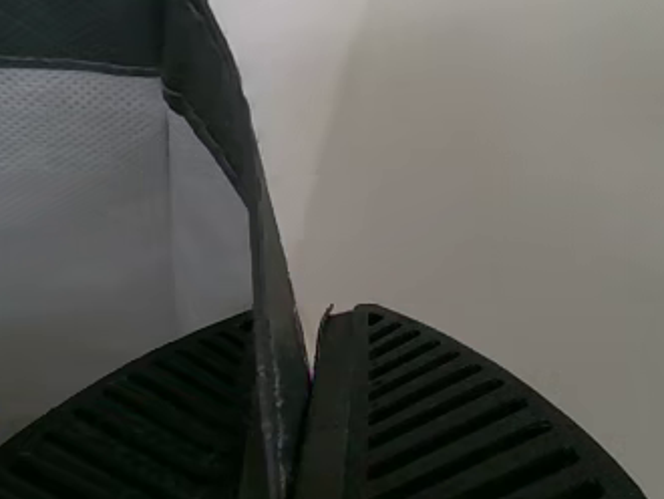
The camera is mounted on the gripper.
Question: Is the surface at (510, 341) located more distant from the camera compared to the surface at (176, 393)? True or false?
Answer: True

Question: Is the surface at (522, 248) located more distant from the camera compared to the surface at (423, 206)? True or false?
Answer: False

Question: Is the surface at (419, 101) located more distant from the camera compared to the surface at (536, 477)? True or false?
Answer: True

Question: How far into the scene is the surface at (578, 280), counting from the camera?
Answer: Approximately 30.1 cm

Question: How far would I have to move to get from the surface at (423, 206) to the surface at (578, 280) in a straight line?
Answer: Approximately 11.2 cm

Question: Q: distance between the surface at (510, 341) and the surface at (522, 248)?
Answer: Approximately 4.6 cm

